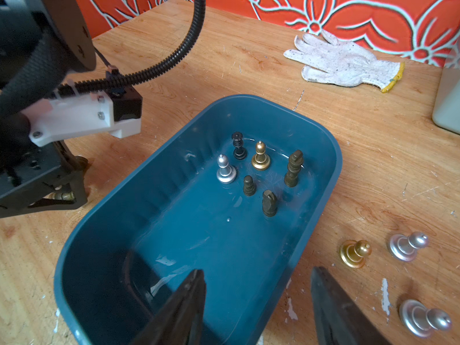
Question: Switching this landscape shot to portrait by rotating it 90 degrees to the right, is the gold pawn @ (260, 158) below or above the silver pawn @ (404, 246)?
a) above
b) below
Answer: a

Question: If a scanner moves across this frame left to right, which of the gold pawn @ (260, 158) or the silver pawn @ (404, 246) gets scanned earlier?
a) the gold pawn
b) the silver pawn
Answer: a

